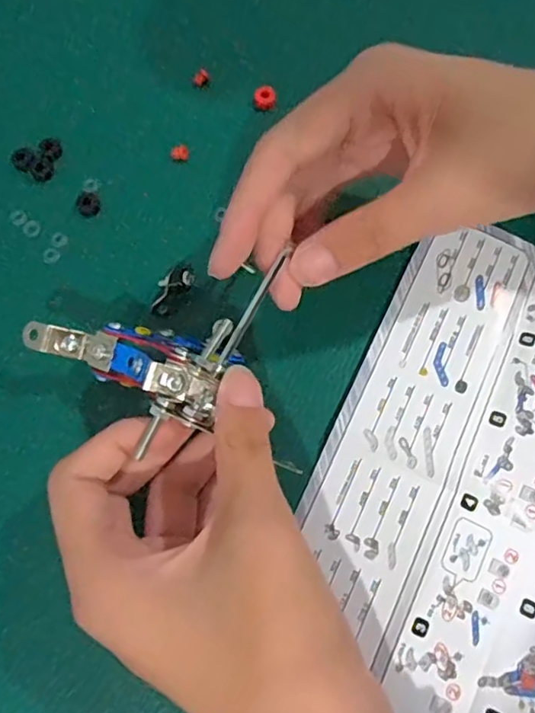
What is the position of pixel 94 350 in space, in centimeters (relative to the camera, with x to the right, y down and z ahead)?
(-6.4, -0.2, 21.7)

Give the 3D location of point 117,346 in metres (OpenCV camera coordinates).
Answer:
(-0.055, -0.004, 0.215)

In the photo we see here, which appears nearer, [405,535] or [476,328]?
[405,535]

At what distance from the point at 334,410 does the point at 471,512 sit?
64 millimetres

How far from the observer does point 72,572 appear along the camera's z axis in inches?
6.56

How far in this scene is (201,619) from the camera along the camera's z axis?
0.15m

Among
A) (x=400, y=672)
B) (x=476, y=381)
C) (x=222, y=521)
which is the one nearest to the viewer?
(x=222, y=521)

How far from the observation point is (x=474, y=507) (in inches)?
8.49

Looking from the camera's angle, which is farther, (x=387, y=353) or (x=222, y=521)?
(x=387, y=353)

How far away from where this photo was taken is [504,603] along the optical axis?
211 millimetres

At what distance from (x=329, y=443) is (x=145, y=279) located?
0.11 metres

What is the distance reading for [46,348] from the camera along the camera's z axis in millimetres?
216

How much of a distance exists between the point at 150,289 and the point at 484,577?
176 millimetres

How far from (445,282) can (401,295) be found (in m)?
0.02

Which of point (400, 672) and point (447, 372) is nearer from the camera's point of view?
point (400, 672)

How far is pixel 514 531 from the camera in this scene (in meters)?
0.21

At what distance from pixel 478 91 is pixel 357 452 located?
132mm

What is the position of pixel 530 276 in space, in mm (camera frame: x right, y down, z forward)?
(113, -35, 249)

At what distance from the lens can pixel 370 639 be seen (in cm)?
20.6

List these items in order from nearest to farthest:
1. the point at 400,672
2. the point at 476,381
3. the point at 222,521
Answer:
the point at 222,521 < the point at 400,672 < the point at 476,381

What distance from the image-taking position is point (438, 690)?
0.20 m

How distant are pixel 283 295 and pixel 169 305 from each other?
0.214 feet

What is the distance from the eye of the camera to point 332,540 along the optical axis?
8.58 inches
